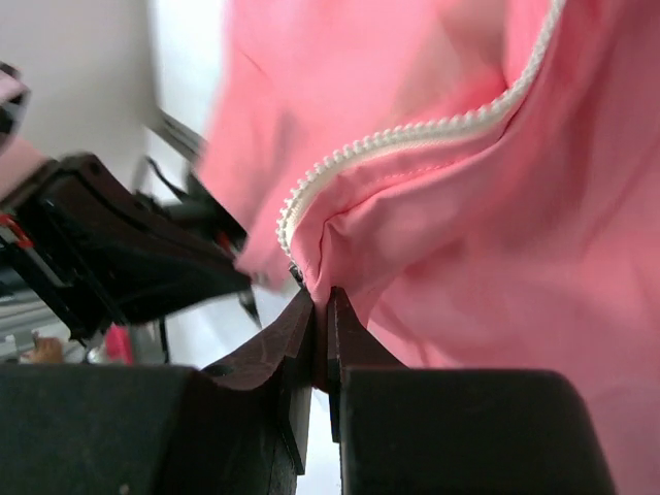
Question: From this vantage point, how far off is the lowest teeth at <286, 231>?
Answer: 13.3 centimeters

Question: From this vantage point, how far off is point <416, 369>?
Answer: 3.3 centimeters

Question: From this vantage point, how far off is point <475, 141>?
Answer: 13.2 centimeters

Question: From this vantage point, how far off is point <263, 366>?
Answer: 7.8 centimeters

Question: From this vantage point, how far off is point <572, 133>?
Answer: 15.5 centimeters

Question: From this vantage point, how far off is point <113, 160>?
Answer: 67.8 centimeters

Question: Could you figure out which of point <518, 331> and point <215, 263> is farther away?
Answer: Point <215, 263>

